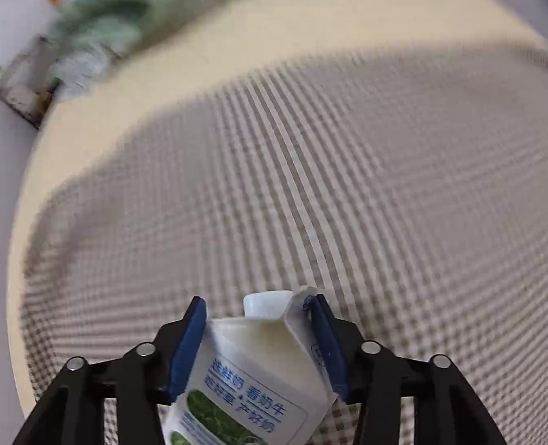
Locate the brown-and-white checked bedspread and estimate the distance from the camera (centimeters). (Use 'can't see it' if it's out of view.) 341,179, 21 centimeters
